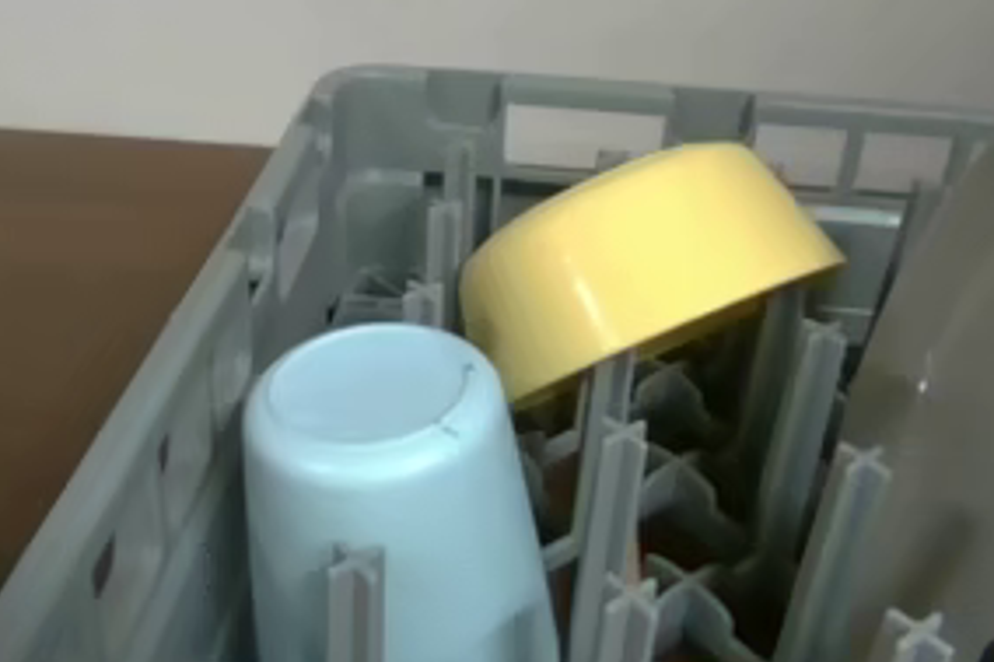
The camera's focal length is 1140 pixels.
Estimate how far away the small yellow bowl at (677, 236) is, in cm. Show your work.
Actual size ≈ 5.2 cm
Edges: (596, 179), (677, 342)
Size in pixels = √((677 - 596)² + (342 - 179)²) = 182 px
Depth = focal length · actual size / size in pixels = 1140 · 5.2 / 182 = 32.6 cm
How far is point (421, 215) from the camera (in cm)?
46.1
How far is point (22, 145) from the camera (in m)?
0.635
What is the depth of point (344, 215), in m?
0.459
